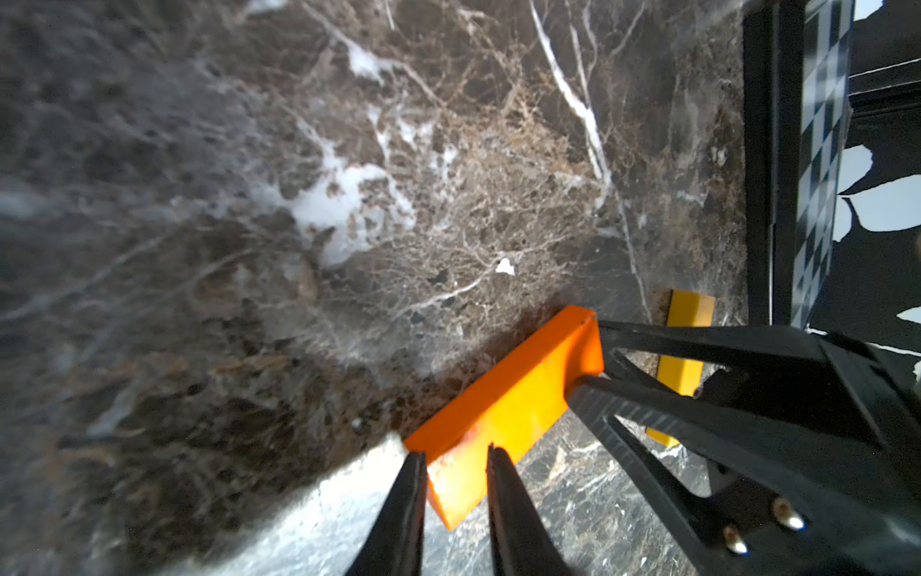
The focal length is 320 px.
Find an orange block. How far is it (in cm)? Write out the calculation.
Position in the image: (510, 406)
Endpoints: (479, 378), (539, 438)
Size in the image = sqrt((539 - 479)^2 + (438 - 378)^2) = 85 px
Physical size: about 3.2 cm
Distance from the camera = focal length * physical size / size in the image = 320 * 3.2 / 85 = 12.0 cm
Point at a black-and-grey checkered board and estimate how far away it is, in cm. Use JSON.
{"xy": [826, 34], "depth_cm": 22.4}
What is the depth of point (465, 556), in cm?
13.0
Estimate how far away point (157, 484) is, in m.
0.071
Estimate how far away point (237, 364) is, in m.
0.077
